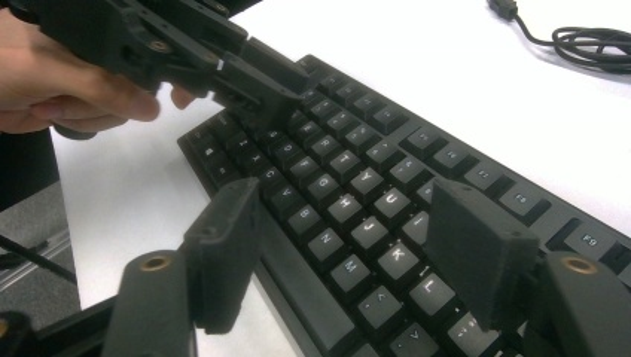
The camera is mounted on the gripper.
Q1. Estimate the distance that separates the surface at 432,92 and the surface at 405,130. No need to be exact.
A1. 63 millimeters.

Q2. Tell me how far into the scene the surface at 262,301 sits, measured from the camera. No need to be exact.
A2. 165 millimeters.

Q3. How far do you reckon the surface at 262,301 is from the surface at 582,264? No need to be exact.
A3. 137 millimeters.

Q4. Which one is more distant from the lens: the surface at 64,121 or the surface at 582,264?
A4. The surface at 64,121.

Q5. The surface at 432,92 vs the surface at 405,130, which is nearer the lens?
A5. The surface at 405,130.

